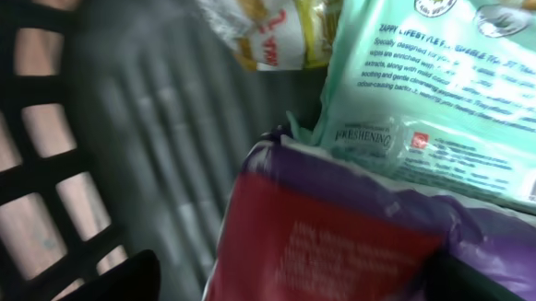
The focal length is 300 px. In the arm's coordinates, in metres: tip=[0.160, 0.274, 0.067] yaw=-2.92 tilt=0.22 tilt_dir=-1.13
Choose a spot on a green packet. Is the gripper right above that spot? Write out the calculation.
Green packet: at (450, 114)
Spot straight below the gripper: (283, 267)
Gap right in the image ~ 0.051 m
Gap up in the image ~ 0.048 m
Image right, in the arm's axes = (cos(yaw), sin(yaw)) = (cos(-2.92), sin(-2.92)) = (-0.976, -0.220)
Image up, in the arm's axes = (-sin(yaw), cos(yaw)) = (0.220, -0.976)
Move = gap right * image right + gap up * image up = 0.051 * (-0.976, -0.220) + 0.048 * (0.220, -0.976) = (-0.039, -0.058) m
New position = tip + move = (0.160, 0.274) + (-0.039, -0.058) = (0.121, 0.216) m
Distance to move = sqrt((-0.039)**2 + (-0.058)**2) = 0.070 m
Lined up (within 0.02 m)? 0.070 >= 0.02, so no
